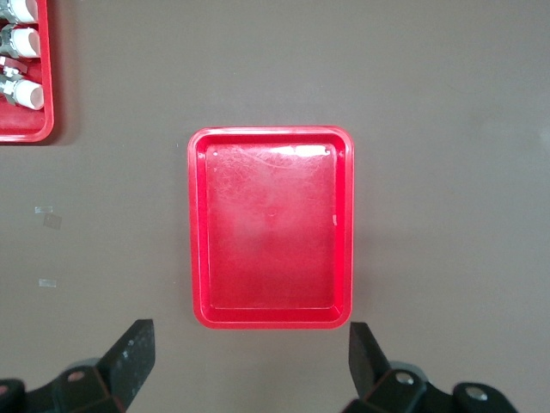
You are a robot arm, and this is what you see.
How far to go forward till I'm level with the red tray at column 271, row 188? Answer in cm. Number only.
40.8
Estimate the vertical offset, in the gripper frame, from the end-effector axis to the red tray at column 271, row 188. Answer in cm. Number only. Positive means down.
-4.5
